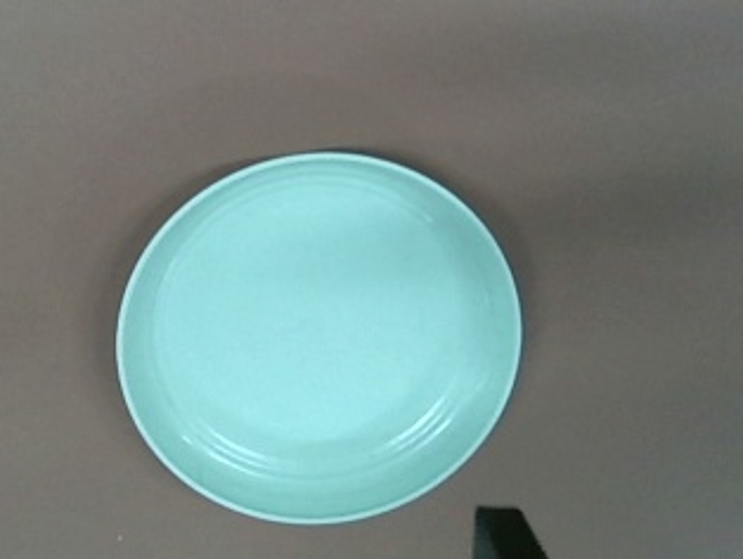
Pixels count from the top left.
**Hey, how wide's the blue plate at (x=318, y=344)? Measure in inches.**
Around 7.7 in, I'd say.

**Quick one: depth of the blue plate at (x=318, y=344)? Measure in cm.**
Maybe 47.0 cm.

